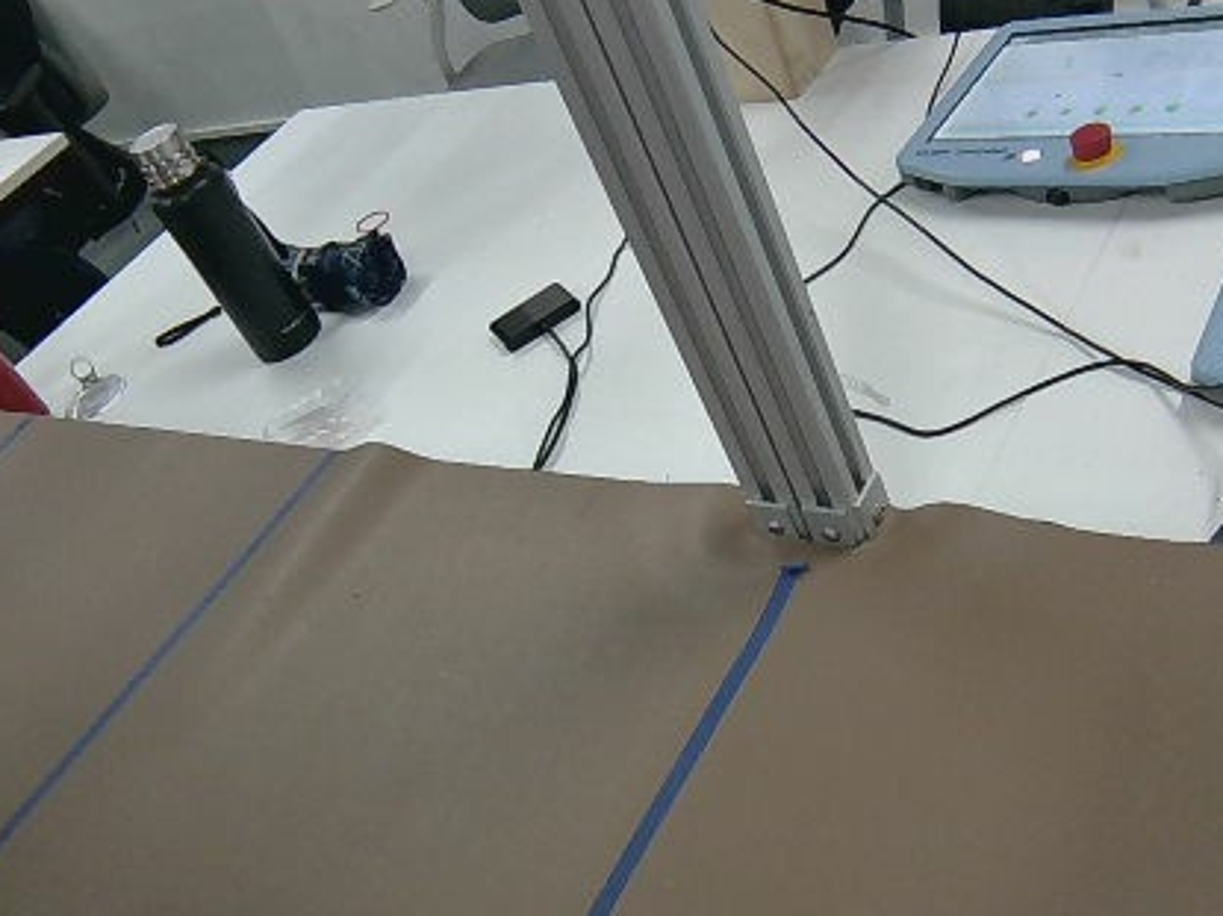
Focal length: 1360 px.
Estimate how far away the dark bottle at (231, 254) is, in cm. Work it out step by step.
Real size: about 23.1 cm
Opposite edges: (149, 130), (296, 351)
Size in the image = sqrt((296 - 149)^2 + (351 - 130)^2) = 265 px
Distance = focal length * real size / size in the image = 1360 * 23.1 / 265 = 118.6 cm
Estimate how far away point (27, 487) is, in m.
1.080
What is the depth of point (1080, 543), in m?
0.629
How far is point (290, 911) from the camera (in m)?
0.656
